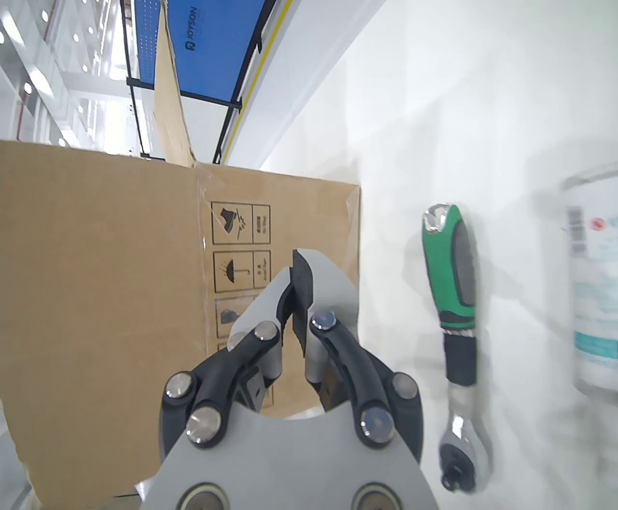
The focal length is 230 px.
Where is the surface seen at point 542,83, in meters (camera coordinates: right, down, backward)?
(0.131, -0.097, -0.115)

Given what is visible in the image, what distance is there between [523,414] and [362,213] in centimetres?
20.1

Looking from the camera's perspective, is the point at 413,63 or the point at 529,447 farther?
the point at 413,63

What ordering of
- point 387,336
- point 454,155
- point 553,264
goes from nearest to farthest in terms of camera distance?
1. point 553,264
2. point 454,155
3. point 387,336

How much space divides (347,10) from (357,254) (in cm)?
160.3

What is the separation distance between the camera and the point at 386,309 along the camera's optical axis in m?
0.235

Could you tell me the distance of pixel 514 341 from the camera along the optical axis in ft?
0.469

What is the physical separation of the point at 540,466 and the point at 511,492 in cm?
3.4

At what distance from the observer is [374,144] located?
231 mm

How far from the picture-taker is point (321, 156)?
1.032 ft

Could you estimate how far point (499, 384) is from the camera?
151 millimetres

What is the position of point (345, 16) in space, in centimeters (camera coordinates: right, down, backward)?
(21.0, -130.9, -117.3)

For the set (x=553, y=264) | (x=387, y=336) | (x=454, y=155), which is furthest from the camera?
(x=387, y=336)

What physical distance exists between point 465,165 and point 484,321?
0.109 meters

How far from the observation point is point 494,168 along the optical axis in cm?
14.4

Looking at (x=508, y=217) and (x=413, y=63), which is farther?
(x=413, y=63)

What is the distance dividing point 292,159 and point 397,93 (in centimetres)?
22.4

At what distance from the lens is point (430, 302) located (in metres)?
0.194

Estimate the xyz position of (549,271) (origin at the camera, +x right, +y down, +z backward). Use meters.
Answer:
(0.136, 0.008, -0.124)

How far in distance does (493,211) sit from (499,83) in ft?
0.264

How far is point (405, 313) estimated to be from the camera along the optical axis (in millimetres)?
217

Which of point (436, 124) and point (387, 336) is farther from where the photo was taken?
point (387, 336)

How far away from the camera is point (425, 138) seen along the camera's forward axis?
184 mm
